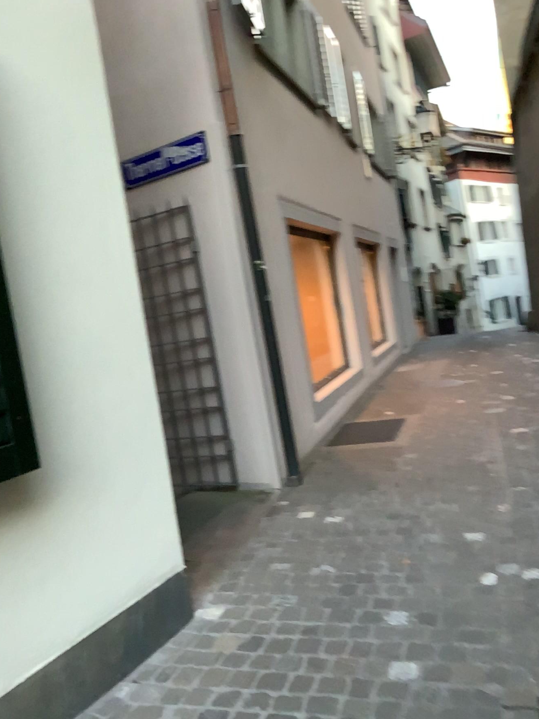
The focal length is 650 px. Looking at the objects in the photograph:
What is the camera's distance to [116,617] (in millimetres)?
2470

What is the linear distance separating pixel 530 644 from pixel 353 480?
2.28 meters

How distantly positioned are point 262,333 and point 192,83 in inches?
73.1

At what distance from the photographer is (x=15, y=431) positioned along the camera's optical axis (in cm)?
204

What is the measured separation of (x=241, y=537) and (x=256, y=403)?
1.10m

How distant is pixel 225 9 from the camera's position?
178 inches

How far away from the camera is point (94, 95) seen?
103 inches

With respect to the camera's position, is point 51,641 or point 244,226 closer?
point 51,641

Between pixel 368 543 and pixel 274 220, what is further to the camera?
pixel 274 220

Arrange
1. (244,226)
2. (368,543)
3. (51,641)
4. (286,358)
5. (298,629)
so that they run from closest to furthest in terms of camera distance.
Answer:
(51,641) → (298,629) → (368,543) → (244,226) → (286,358)

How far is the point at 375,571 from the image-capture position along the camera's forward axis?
312 cm

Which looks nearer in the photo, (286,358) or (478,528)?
(478,528)

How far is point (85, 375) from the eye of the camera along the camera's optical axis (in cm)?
246

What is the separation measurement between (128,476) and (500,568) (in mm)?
1727

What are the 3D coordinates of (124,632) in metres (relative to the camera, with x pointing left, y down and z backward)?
(0.55, 1.03, -2.50)

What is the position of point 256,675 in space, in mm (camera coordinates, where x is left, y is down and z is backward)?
(48, 1146, -2397)

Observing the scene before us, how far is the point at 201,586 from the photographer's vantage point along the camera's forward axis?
318 cm

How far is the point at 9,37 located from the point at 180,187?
255 cm

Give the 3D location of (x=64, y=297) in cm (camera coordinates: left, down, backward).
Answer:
(76, -23, -240)

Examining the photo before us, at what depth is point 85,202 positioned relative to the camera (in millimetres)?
2549

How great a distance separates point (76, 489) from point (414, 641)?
139cm

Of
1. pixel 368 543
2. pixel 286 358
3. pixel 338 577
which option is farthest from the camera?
pixel 286 358

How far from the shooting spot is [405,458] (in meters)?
4.92
